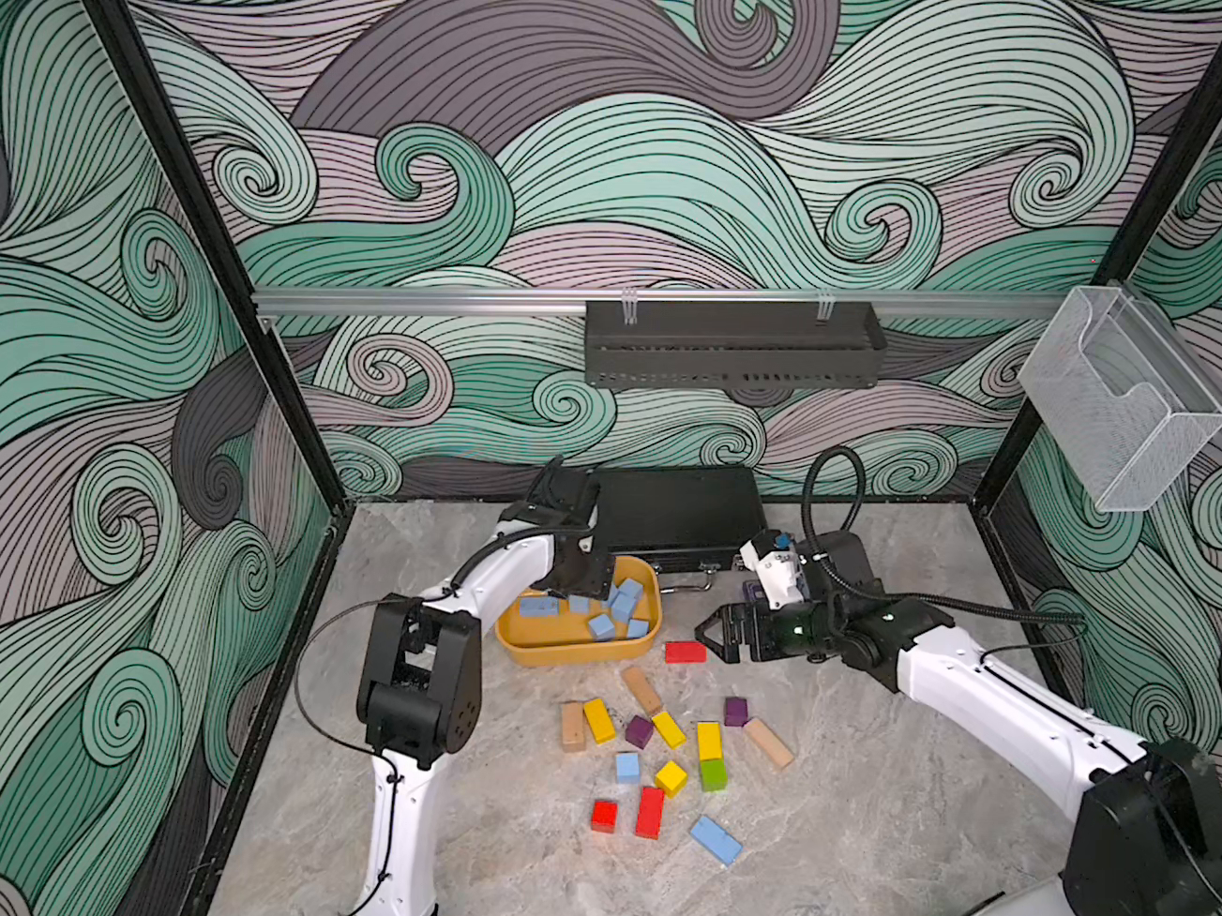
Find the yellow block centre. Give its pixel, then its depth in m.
(666, 728), 0.942 m
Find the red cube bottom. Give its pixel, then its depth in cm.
(604, 816), 86.7 cm
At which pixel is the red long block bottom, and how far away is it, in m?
(650, 799), 0.886 m
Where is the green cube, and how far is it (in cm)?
(715, 776), 90.8 cm
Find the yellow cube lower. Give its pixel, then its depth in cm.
(671, 777), 88.4 cm
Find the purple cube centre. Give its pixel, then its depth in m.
(640, 730), 0.931 m
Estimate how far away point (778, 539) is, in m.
0.776
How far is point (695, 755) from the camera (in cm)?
92.0
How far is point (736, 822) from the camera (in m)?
0.869
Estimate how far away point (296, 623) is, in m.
1.126
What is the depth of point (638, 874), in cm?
82.9
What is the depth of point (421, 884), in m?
0.652
